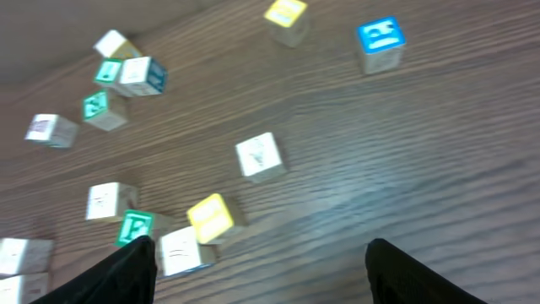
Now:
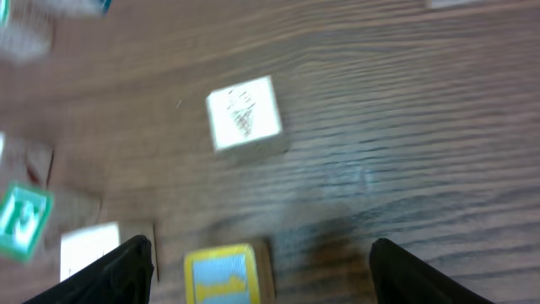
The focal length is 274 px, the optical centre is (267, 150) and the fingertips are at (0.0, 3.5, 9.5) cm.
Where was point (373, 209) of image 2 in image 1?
[343, 203]
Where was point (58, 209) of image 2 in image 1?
[155, 222]
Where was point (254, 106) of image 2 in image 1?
[264, 150]
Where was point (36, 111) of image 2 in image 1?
[124, 164]
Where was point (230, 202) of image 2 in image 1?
[255, 208]
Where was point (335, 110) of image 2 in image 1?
[314, 144]
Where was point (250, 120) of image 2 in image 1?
[262, 158]
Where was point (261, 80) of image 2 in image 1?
[267, 134]
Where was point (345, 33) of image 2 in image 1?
[316, 94]
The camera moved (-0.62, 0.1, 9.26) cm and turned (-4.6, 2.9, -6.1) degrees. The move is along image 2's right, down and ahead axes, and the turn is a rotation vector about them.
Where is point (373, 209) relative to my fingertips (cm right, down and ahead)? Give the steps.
Same point in image 1: (343, 203)
Lens distortion: small
Corrected for the turn = (343, 203) rotated by (4.6, -2.9, 6.1) degrees = (323, 187)
Disparity in x = 323 - 373 = -50 px
Pixels from centre = 323 - 267 = 56 px
Depth = (focal length * move right - pixels from centre * move ahead) / disparity = (274 * (-0.62) - 56 * 9.26) / (-50) = (-169.88 - 518.56) / (-50) = -688.44 / (-50) = 13.8 cm
Right of the camera = (x - centre x) * depth / focal length = (373 - 267) * 13.8 / 274 = 5.3 cm
Down from the camera = (y - centre y) * depth / focal length = (209 - 150) * 13.8 / 274 = 3.0 cm
Offset = (right, down, depth) - fingertips = (5.3, 3.0, 13.8) - (0.0, 3.5, 9.5) = (5.3, -0.5, 4.3) cm
Between the fingers? no
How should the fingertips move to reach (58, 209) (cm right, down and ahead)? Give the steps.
Same point in image 1: (155, 222)
Lens distortion: small
Corrected for the turn = (155, 222) rotated by (4.6, -2.9, 6.1) degrees = (134, 187)
Disparity in x = 134 - 58 = 76 px
Pixels from centre = 134 - 267 = -133 px
Depth = (focal length * move right - pixels from centre * move ahead) / disparity = (274 * (-0.62) - (-133) * 9.26) / 76 = (-169.88 - (-1231.58)) / 76 = 1061.7 / 76 = 14.0 cm
Right of the camera = (x - centre x) * depth / focal length = (58 - 267) * 14.0 / 274 = -10.7 cm
Down from the camera = (y - centre y) * depth / focal length = (209 - 150) * 14.0 / 274 = 3.0 cm
Offset = (right, down, depth) - fingertips = (-10.7, 3.0, 14.0) - (0.0, 3.5, 9.5) = (-10.7, -0.5, 4.5) cm
Between the fingers? no
